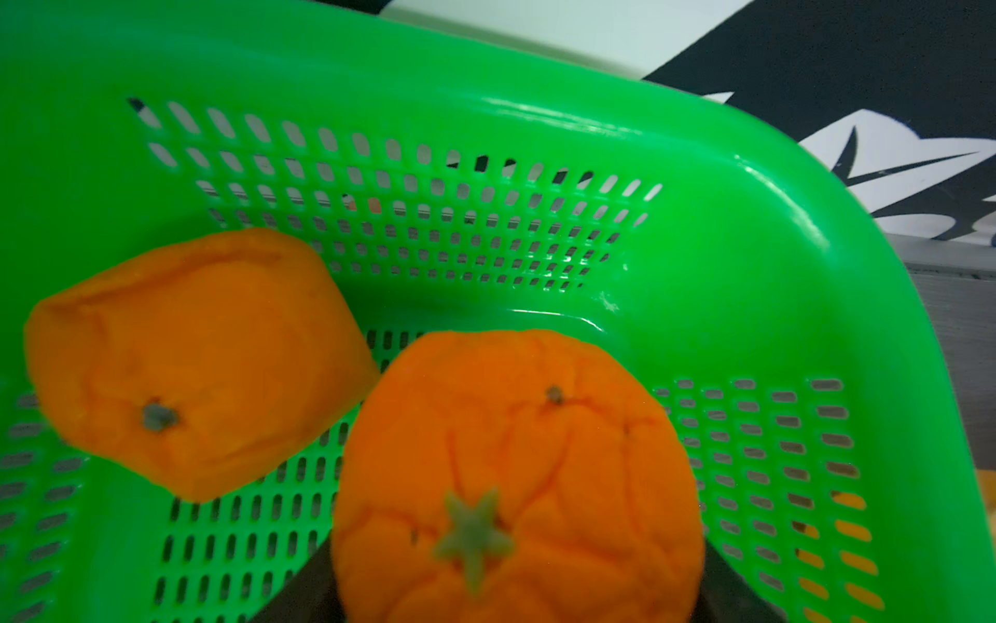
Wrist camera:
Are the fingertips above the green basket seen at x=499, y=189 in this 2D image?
No.
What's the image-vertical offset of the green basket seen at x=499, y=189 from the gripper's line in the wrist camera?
Approximately 6.9 centimetres up.
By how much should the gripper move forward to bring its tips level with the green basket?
Approximately 4.3 centimetres.
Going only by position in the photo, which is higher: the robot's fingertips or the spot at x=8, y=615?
In the photo, the robot's fingertips appear higher than the spot at x=8, y=615.
